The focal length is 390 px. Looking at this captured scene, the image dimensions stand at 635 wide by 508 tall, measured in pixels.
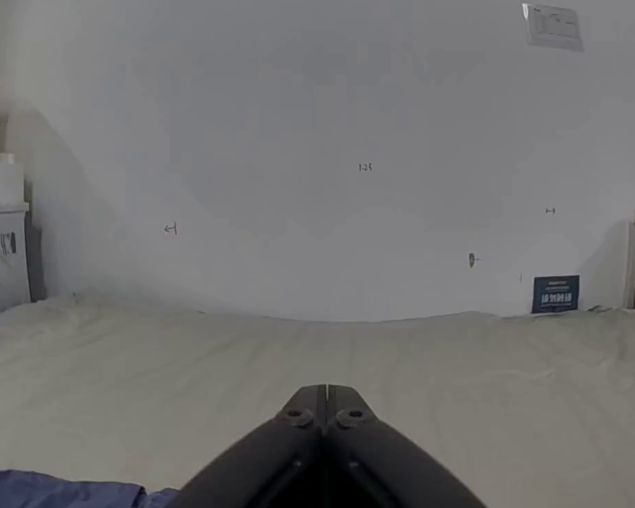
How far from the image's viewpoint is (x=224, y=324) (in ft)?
3.50

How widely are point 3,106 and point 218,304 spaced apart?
4.406 feet

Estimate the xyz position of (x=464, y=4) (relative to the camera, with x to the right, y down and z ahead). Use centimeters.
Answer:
(48.4, -80.9, 104.4)

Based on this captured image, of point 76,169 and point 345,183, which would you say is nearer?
point 345,183

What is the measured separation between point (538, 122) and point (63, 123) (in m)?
1.72

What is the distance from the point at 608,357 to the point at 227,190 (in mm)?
1156

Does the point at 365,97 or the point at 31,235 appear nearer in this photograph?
the point at 365,97

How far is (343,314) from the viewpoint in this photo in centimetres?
122.0

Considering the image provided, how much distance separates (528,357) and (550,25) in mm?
1076

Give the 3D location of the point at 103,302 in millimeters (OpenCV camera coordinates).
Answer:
(-708, 173, 1177)

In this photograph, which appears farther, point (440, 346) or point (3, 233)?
point (3, 233)

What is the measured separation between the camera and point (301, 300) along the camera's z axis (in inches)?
48.40

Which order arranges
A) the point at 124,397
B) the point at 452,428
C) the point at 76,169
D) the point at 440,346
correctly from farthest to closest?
the point at 76,169, the point at 440,346, the point at 124,397, the point at 452,428

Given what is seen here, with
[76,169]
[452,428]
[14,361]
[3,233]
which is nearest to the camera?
[452,428]

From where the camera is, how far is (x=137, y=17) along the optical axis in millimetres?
1170

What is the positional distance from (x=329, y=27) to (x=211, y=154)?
564 millimetres

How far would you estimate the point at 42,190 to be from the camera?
4.284 feet

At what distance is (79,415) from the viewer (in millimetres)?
535

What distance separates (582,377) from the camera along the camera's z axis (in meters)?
0.65

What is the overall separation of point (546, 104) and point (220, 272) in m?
1.20

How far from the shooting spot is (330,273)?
3.966 feet

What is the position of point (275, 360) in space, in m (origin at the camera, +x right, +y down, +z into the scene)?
(-0.091, 0.234, 0.837)

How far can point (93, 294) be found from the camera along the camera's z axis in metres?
1.25
